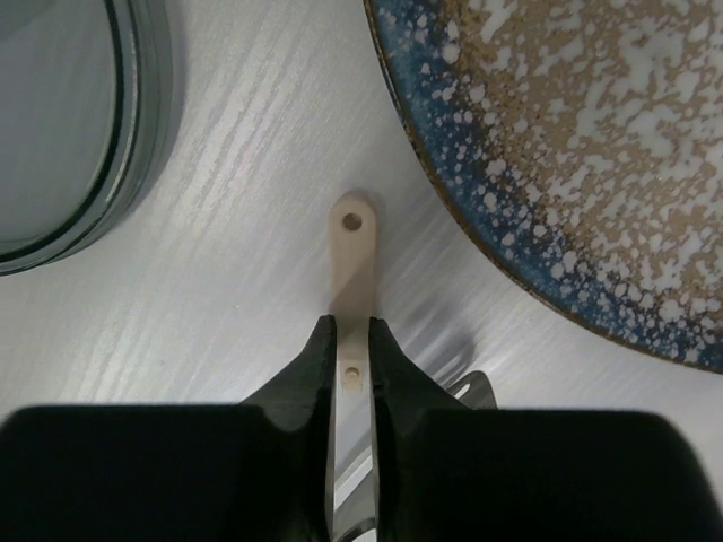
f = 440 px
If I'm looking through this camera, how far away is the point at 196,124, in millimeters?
That's 126 mm.
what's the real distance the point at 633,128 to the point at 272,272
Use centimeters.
The distance is about 11.2 cm.
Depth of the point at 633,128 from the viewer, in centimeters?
It's 11.5 cm away.
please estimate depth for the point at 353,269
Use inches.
I'd say 5.5 in.
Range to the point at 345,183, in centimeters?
Estimated at 13.2 cm.
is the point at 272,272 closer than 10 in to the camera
Yep.
